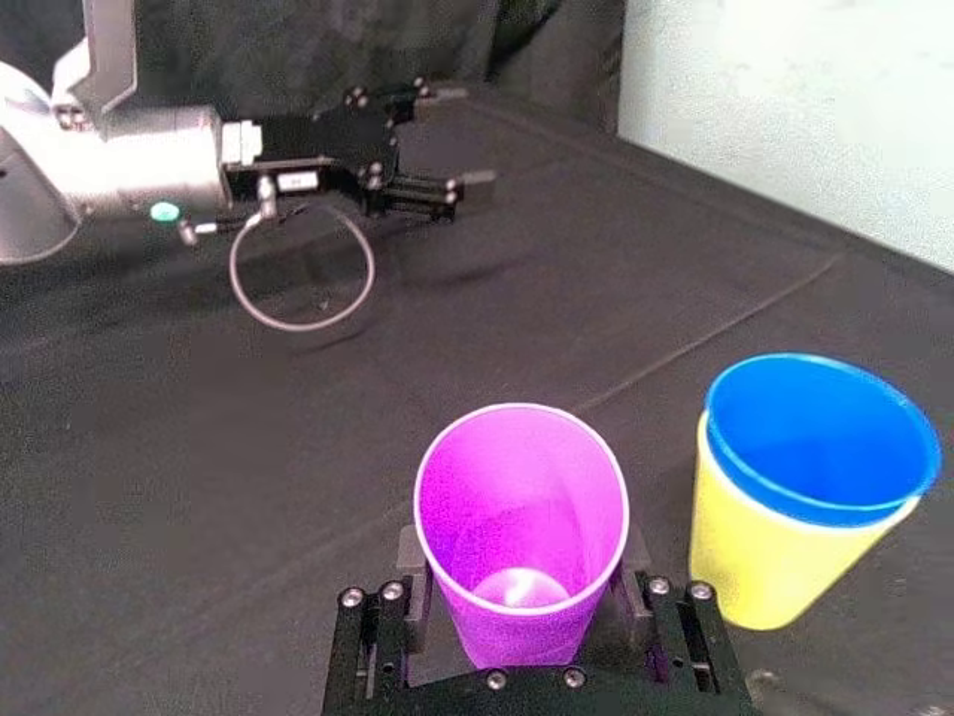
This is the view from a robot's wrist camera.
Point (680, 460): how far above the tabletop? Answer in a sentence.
Its height is 0mm.
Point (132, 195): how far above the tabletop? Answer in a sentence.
It's 106mm up.
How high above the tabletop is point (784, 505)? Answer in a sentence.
Its height is 89mm.
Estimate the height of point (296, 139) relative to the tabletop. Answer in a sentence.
Its height is 115mm.
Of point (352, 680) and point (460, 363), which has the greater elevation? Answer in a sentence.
Point (352, 680) is higher.
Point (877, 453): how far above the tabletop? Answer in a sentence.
It's 76mm up.
